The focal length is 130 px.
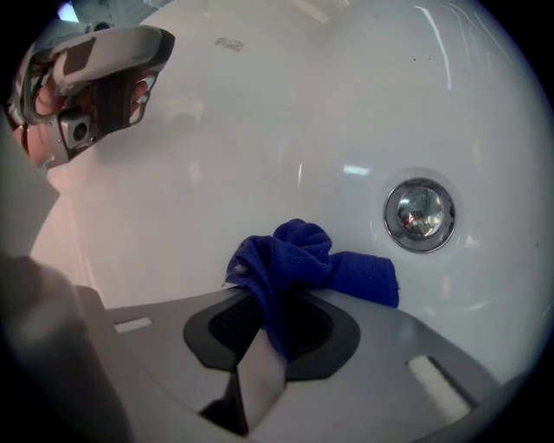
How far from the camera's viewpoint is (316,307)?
7.1 cm

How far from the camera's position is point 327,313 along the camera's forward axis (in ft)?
0.200

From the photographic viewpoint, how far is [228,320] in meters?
0.068

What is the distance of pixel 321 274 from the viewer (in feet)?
0.322

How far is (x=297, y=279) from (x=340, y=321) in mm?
47

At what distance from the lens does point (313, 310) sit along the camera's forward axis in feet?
0.239

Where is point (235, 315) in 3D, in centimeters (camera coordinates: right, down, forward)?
(-2.4, 5.9, 7.3)

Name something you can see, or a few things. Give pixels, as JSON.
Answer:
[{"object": "bunched blue cloth", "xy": [303, 259]}]

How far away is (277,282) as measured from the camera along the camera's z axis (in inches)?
3.82

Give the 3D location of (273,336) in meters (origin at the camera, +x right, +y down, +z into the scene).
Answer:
(0.000, 0.098, 0.093)

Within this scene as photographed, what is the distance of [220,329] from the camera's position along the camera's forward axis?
0.062 metres

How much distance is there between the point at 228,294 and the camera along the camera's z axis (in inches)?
3.20
